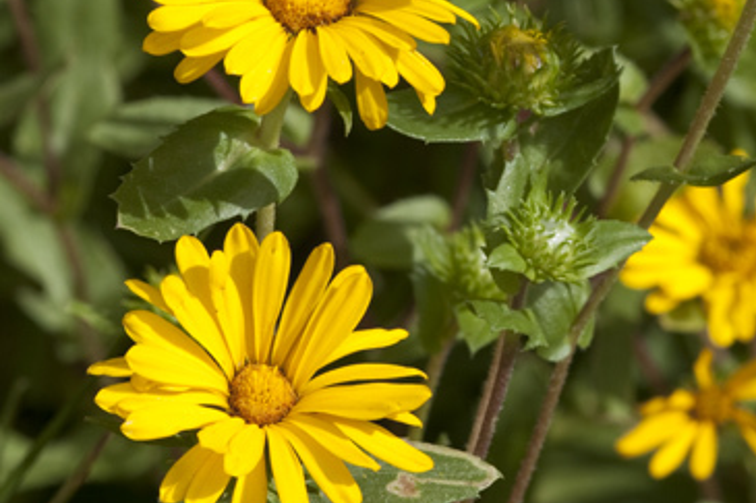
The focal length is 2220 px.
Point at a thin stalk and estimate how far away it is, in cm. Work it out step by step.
Pixel: (270, 143)
Endpoints: (262, 241), (288, 90)
Size in pixels = √((288 − 262)² + (241 − 90)²) = 153 px
Real size ≈ 2.1 cm
Distance from the camera = focal length × real size ÷ size in pixels = 2220 × 2.1 ÷ 153 = 30.5 cm
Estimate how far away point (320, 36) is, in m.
0.28
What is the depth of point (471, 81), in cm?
30.1
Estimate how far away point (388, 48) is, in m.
0.28
